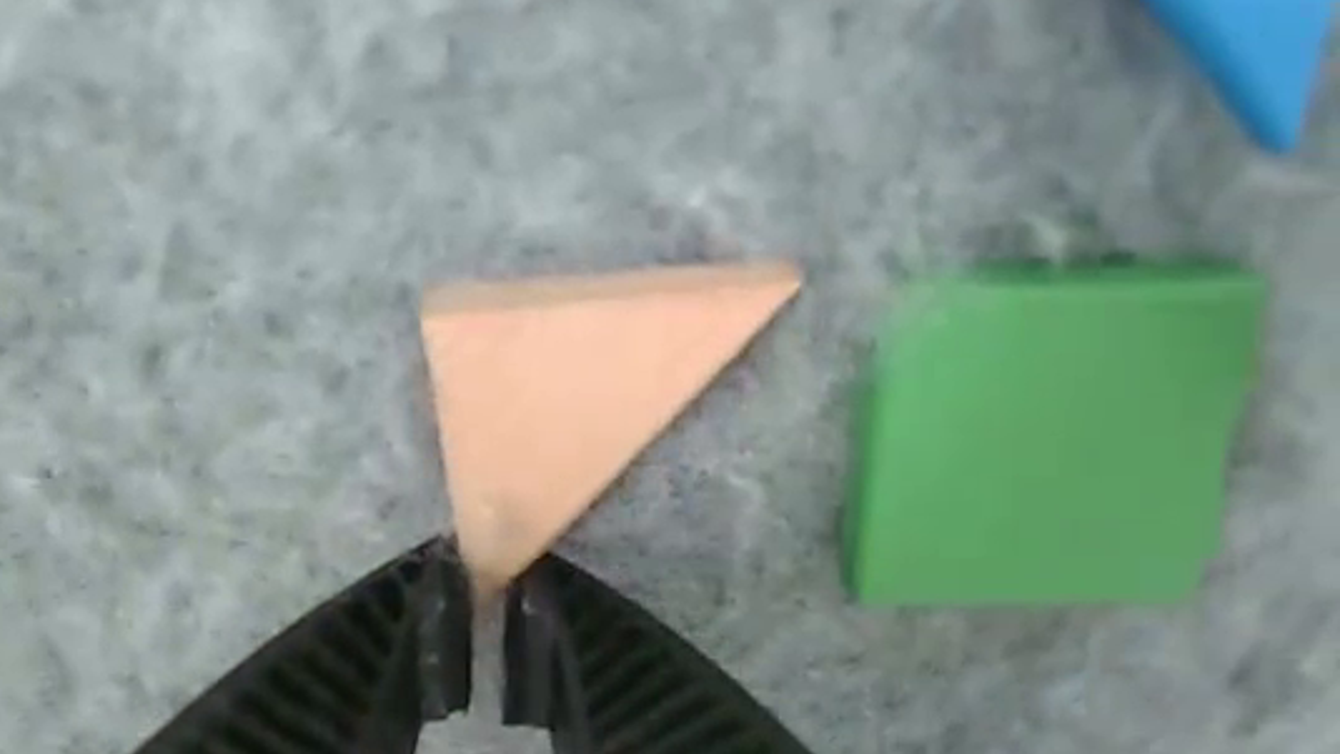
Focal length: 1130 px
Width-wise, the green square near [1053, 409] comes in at 36 millimetres.
